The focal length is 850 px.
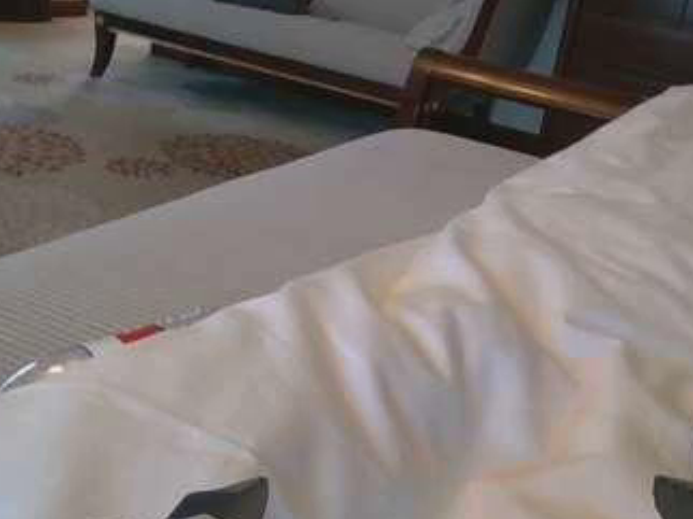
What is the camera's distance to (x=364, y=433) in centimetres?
32.3

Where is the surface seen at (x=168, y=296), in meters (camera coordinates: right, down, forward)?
(-0.165, 0.035, 0.810)

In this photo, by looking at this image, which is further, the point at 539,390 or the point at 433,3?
the point at 433,3

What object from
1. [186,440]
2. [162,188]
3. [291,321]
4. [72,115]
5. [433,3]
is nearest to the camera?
[186,440]

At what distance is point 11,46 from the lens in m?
3.750

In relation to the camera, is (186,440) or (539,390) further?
(539,390)

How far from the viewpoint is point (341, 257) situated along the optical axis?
3.174ft

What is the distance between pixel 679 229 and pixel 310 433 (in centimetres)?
41.1

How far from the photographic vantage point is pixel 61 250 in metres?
0.863

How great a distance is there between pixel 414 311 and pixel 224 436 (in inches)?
5.91

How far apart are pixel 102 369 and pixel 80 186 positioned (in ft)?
6.934

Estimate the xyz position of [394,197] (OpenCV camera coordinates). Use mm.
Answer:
(70, -88, 1208)

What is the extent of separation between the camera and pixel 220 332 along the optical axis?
0.362 m

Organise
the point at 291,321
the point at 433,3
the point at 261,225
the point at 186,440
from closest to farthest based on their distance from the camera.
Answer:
the point at 186,440 → the point at 291,321 → the point at 261,225 → the point at 433,3

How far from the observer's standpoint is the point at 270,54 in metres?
3.102

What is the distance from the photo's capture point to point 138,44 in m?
4.184

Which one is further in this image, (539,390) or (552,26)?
(552,26)

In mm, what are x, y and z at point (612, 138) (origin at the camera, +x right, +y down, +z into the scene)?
(322, -147, 1015)

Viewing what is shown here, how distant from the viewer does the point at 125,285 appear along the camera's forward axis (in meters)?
0.814

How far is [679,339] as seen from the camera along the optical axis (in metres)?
0.466

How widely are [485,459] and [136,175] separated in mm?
2245

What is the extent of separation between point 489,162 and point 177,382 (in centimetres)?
121.4

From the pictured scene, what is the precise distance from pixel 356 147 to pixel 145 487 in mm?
1190
